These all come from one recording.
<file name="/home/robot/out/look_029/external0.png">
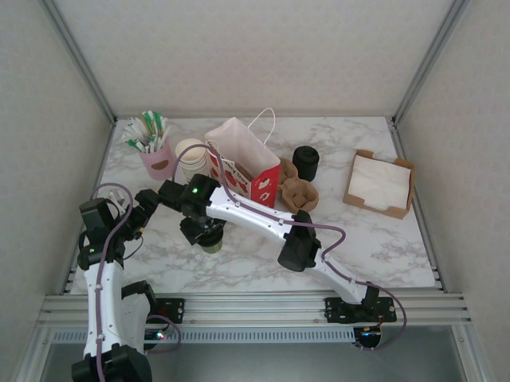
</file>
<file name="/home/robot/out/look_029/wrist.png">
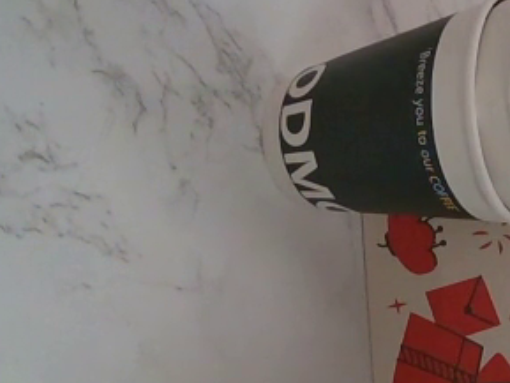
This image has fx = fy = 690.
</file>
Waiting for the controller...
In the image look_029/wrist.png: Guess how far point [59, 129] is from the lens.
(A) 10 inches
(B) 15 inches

A

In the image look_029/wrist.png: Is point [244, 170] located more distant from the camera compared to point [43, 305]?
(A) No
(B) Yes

B

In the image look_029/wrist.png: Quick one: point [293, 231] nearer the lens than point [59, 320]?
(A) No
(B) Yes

A

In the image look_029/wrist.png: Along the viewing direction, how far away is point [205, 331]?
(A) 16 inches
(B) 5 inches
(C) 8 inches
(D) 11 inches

D

